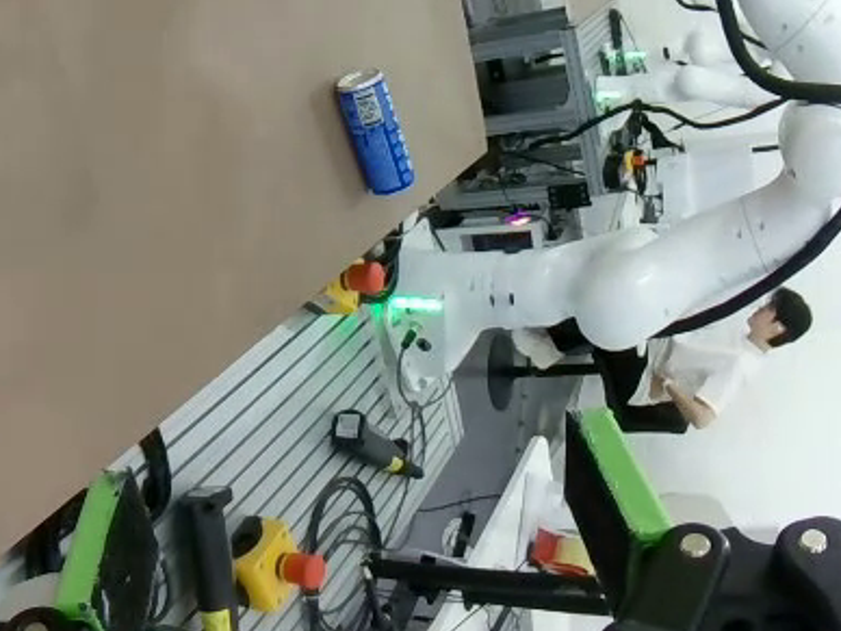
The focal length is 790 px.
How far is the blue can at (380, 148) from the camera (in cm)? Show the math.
Real span ~ 13.7 cm
Edges: (356, 72), (394, 191)
Span in pixels = sqrt((394 - 356)**2 + (191 - 72)**2) = 125 px
Depth = focal length * real span / span in pixels = 790 * 13.7 / 125 = 86.6 cm
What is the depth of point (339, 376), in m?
1.032
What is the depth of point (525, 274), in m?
1.054
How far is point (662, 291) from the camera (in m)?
0.917
